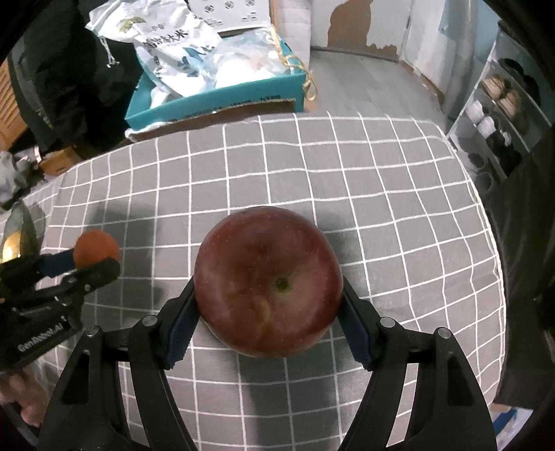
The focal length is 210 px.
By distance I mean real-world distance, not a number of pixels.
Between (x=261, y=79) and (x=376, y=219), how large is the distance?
0.956 ft

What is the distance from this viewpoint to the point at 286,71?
30.3cm

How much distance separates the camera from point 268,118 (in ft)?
0.719

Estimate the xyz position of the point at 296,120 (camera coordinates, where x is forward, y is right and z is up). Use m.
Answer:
(0.217, 0.031, 0.115)

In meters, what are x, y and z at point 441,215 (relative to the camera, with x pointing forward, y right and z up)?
(0.170, 0.181, 0.010)

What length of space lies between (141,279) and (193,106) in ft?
0.977

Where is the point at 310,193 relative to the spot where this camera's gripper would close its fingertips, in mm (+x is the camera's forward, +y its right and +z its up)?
(72, 39, 66)

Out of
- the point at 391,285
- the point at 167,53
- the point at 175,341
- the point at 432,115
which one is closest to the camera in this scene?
the point at 175,341

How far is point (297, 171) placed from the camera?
0.206 meters

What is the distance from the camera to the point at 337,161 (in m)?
0.211

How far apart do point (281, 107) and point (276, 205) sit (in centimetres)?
26.2

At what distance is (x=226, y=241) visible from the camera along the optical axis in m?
0.080

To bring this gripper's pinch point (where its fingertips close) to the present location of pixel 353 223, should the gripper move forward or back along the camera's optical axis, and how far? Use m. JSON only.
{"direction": "forward", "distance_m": 0.061}

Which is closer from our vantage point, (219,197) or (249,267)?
(249,267)

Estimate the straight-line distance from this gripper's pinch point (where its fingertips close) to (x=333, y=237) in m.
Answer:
0.086

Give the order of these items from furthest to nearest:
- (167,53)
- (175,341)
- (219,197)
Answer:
(167,53) > (219,197) > (175,341)

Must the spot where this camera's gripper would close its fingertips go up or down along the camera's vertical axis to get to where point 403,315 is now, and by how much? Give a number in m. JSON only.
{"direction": "down", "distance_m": 0.043}

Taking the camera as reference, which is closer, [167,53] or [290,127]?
[290,127]

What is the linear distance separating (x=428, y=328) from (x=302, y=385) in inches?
4.84

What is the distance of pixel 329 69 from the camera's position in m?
0.945

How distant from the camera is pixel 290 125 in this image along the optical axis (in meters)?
0.217

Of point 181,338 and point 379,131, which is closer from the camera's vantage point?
point 181,338

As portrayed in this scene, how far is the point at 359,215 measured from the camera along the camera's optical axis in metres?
0.193

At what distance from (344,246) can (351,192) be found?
0.057 meters

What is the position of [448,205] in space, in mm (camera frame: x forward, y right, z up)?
(171, 196, 21)

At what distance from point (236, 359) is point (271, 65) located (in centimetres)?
44.1

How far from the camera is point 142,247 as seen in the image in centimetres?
19.5
